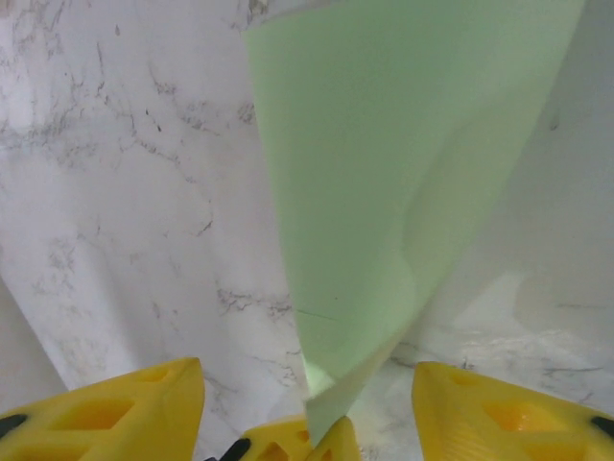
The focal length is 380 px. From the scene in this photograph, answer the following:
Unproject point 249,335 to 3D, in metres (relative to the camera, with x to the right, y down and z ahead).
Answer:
(-0.029, 0.051, 0.191)

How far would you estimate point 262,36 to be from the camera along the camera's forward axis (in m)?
0.119

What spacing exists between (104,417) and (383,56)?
0.102 meters

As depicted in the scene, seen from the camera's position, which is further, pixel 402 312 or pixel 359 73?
pixel 402 312

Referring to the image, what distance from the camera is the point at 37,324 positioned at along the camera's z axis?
538 millimetres

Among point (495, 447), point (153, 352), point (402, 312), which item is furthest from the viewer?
point (153, 352)

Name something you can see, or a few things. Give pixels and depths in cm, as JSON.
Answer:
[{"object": "paper plane", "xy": [403, 173], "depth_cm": 10.3}]

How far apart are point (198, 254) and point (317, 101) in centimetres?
11.1

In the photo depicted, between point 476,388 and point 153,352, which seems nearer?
point 476,388

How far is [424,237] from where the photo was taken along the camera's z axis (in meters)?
0.107

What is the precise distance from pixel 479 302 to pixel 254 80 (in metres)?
0.100

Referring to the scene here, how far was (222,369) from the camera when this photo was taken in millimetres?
224

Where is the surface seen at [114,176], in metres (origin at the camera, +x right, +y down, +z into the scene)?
(-0.111, -0.033, 0.217)

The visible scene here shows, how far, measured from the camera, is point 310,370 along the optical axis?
0.522 ft

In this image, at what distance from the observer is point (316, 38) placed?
10.6 cm

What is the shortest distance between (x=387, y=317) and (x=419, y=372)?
1.54 inches

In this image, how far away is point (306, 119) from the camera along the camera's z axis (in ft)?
0.387

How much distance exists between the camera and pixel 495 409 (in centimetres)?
6.9
